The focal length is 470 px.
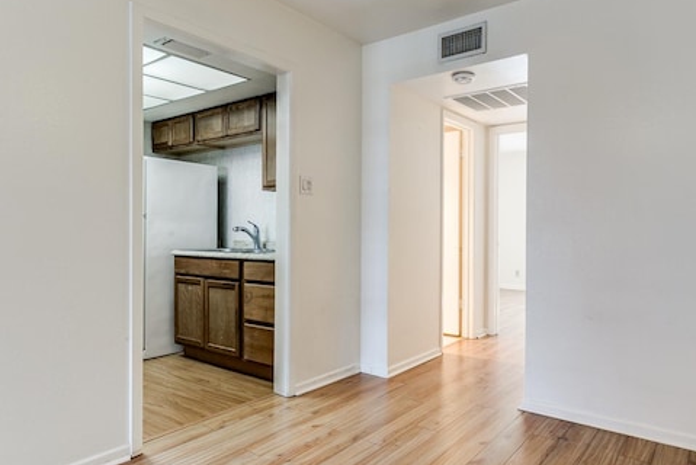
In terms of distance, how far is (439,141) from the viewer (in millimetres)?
4008

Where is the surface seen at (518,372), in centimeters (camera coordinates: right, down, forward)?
(129, 106, 350)

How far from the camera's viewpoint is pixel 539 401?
271cm

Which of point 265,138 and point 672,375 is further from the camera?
point 265,138

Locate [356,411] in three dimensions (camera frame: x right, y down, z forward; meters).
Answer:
(0.06, 1.06, 2.84)

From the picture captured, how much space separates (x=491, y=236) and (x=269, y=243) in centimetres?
222

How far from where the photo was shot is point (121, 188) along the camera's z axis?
2274 millimetres

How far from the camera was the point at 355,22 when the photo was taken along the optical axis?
3.20 m

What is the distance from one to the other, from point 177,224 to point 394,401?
2553 mm

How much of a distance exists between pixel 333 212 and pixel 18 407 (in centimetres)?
201

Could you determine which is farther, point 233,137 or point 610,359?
point 233,137

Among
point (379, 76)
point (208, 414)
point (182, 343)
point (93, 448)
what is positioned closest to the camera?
point (93, 448)

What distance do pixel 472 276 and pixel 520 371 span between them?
4.10 feet

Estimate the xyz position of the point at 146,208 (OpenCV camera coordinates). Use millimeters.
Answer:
(-1688, -207, 4178)

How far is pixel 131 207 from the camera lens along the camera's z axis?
7.56 feet

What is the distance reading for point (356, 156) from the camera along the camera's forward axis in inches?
141

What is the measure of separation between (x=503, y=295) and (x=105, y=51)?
6.73 m

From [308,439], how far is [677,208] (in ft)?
7.25

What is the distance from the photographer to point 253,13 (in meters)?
2.82

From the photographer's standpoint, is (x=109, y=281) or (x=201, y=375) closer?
(x=109, y=281)

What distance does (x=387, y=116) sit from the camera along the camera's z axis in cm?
347

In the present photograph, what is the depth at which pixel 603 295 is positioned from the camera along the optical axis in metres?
2.46

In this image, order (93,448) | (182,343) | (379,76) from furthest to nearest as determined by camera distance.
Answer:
(182,343), (379,76), (93,448)
